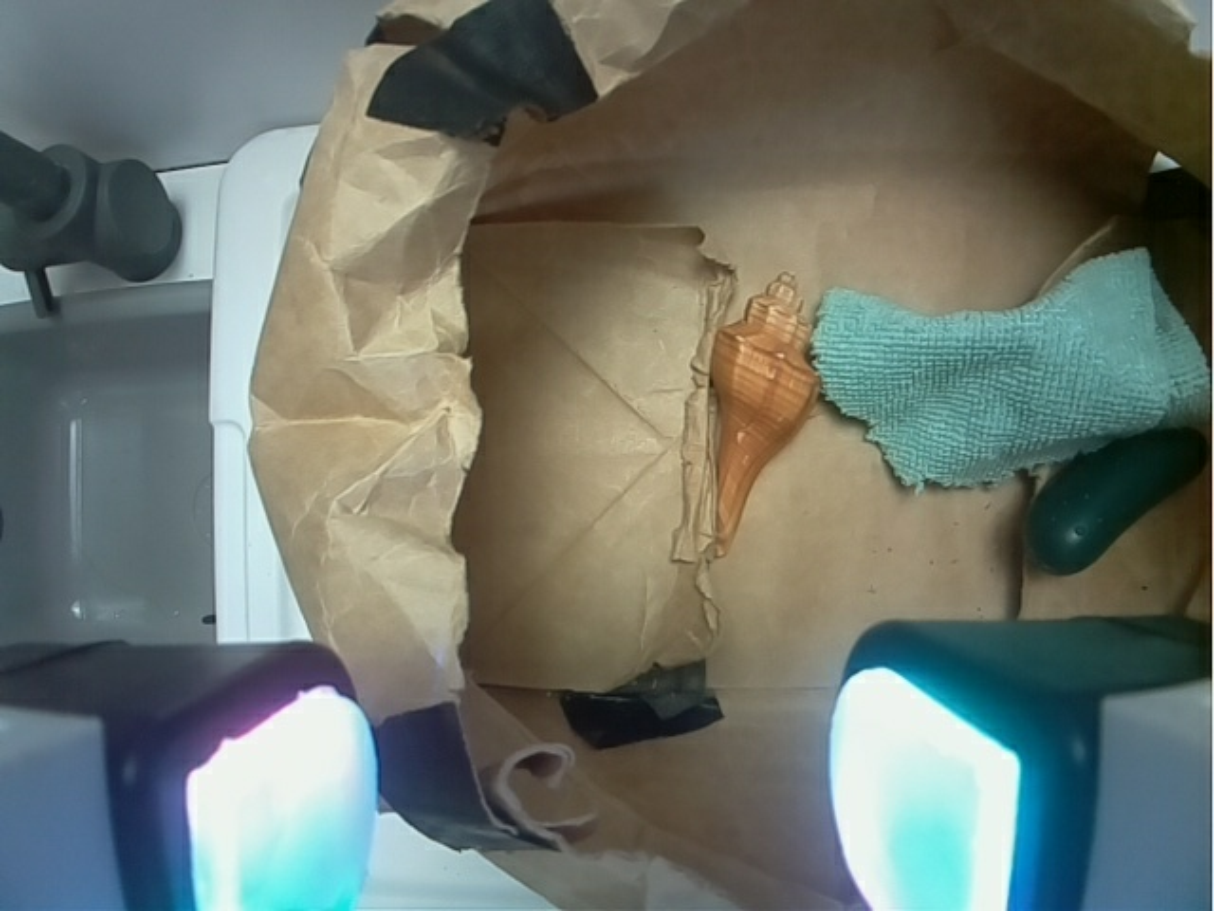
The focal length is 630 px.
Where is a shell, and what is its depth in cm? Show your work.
Pixel: (759, 390)
Opposite edges: (717, 416), (810, 413)
Span in the image = sqrt((810 - 717)^2 + (416 - 413)^2) = 93 px
Real span ≈ 2.7 cm
Depth = focal length * real span / span in the image = 630 * 2.7 / 93 = 18.3 cm
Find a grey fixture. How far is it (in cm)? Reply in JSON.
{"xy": [88, 207], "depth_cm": 20.5}
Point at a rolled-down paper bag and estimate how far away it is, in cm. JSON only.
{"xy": [359, 437], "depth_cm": 11.1}
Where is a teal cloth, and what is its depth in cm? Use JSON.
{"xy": [1008, 371], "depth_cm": 16.5}
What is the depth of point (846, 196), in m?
0.200
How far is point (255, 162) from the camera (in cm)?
21.9
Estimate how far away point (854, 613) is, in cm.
20.0
